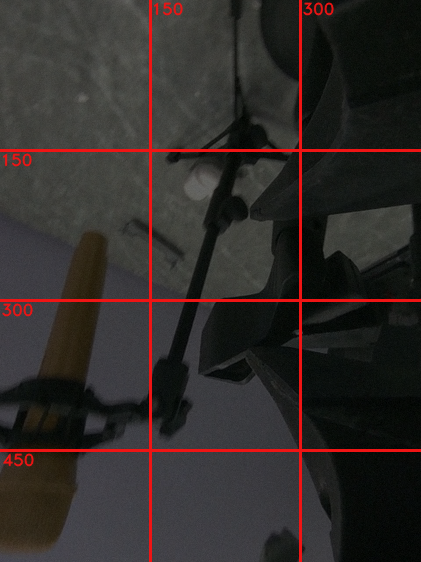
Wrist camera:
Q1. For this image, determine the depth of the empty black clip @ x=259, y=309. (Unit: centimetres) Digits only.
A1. 15.3

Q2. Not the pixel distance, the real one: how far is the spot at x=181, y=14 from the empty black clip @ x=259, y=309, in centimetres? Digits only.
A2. 30.1

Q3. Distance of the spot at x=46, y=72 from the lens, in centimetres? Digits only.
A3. 40.3

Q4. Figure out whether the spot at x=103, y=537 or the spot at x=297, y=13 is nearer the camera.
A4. spot at x=297, y=13

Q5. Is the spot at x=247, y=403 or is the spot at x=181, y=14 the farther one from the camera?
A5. spot at x=247, y=403

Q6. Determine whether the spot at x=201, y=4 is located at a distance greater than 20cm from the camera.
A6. yes

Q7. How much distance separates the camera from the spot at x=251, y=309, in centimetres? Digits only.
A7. 15.7

